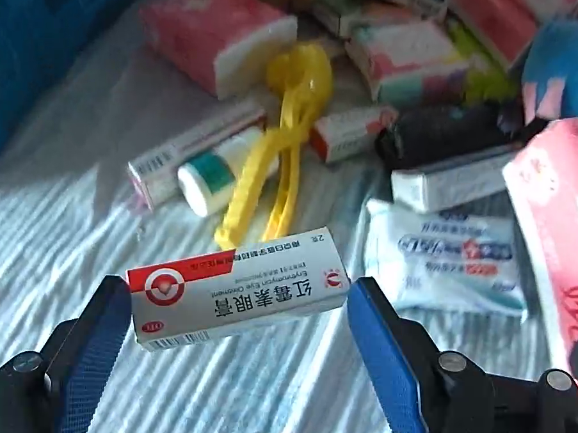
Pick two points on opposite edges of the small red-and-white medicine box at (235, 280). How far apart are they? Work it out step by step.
True size: about 2.6 cm
Endpoints: (229, 250), (246, 328)
Size in the image = sqrt((246 - 229)^2 + (328 - 250)^2) = 80 px
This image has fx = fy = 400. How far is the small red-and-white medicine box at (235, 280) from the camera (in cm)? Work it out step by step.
Depth = focal length * true size / size in the image = 400 * 2.6 / 80 = 13.0 cm
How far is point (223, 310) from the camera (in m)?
0.12
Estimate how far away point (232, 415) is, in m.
0.17
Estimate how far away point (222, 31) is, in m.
0.29
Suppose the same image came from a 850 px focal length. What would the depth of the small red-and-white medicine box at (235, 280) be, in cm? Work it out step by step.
Depth = focal length * true size / size in the image = 850 * 2.6 / 80 = 27.6 cm
